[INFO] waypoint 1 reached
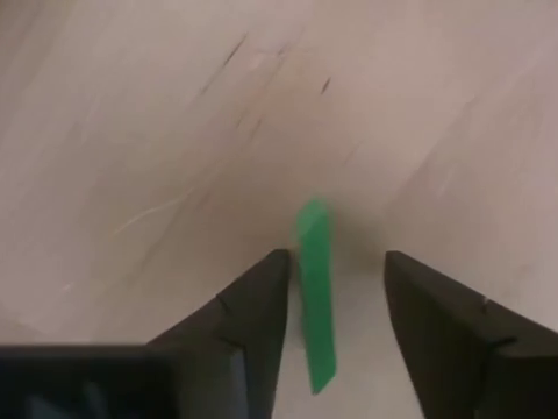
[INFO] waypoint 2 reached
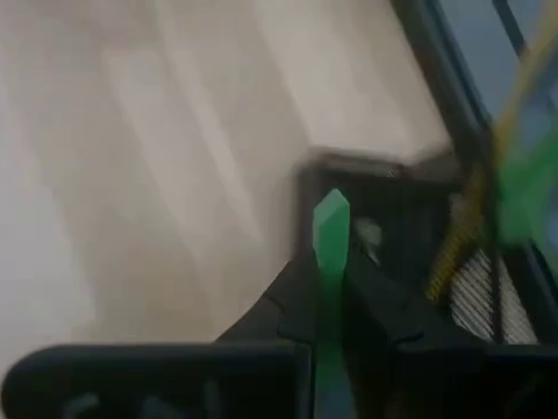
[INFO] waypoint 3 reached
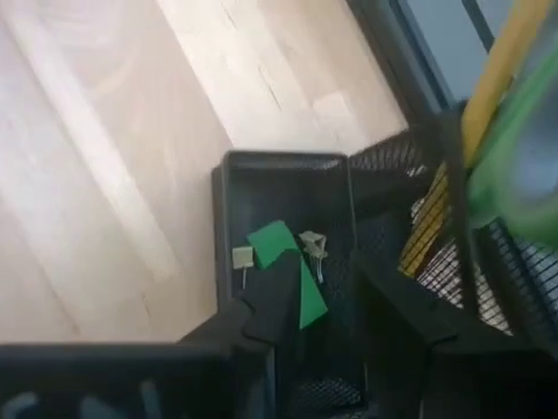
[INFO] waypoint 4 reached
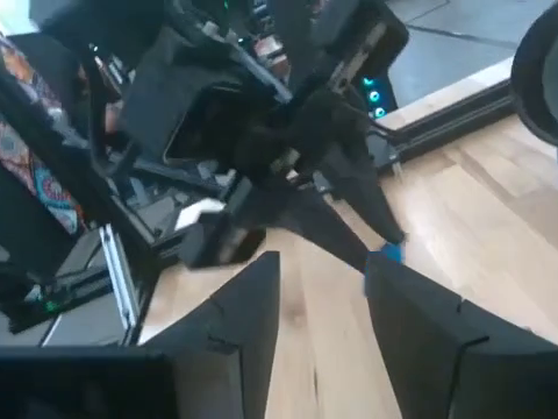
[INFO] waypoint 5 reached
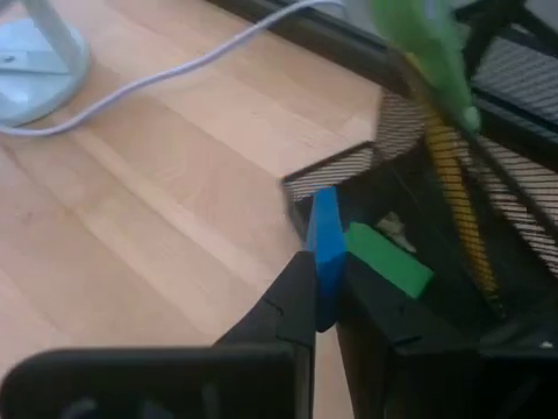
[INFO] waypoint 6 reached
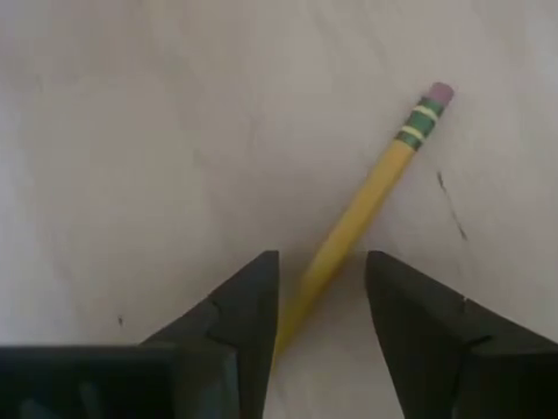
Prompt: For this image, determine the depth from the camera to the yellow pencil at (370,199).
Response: Approx. 3.7 inches.

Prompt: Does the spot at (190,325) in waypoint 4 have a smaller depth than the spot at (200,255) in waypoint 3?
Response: Yes.

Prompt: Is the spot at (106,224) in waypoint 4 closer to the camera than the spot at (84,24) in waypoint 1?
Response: No.

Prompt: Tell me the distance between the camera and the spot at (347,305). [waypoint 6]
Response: Approx. 3.8 inches.

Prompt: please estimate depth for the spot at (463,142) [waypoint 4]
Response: Approx. 20.0 inches.

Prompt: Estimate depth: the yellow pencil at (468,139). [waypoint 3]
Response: Approx. 3.6 inches.

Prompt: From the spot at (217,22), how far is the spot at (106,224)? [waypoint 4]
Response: Approx. 15.5 inches.

